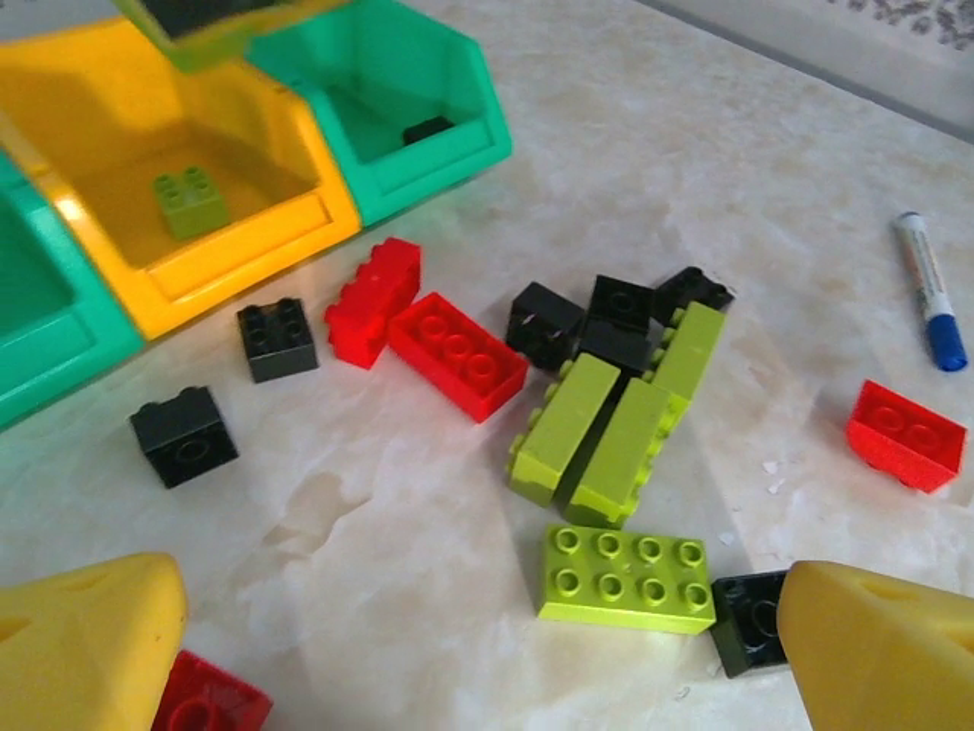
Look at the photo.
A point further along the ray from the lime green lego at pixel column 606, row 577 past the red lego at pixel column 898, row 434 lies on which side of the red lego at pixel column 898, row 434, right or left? Right.
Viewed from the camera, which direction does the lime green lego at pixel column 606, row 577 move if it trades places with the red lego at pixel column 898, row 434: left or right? Right.
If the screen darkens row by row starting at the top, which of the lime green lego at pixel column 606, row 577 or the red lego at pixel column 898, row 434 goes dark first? The red lego.
